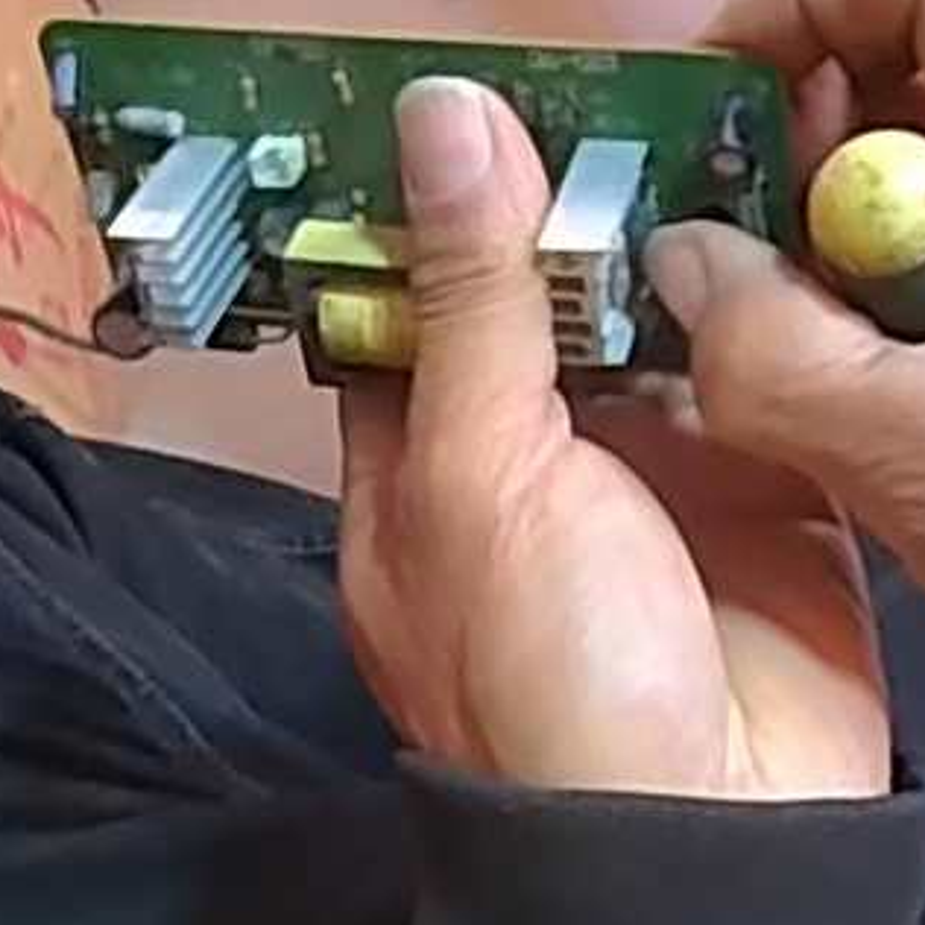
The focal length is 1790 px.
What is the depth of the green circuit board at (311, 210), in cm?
29.5
